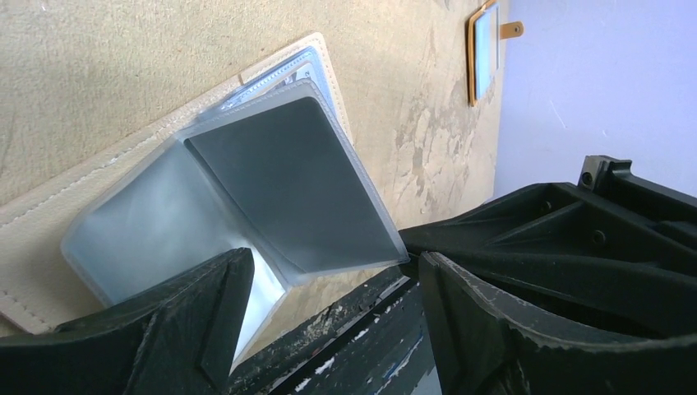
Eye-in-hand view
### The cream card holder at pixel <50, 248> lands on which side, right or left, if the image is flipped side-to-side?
right

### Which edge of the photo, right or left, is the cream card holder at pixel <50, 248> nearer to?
left

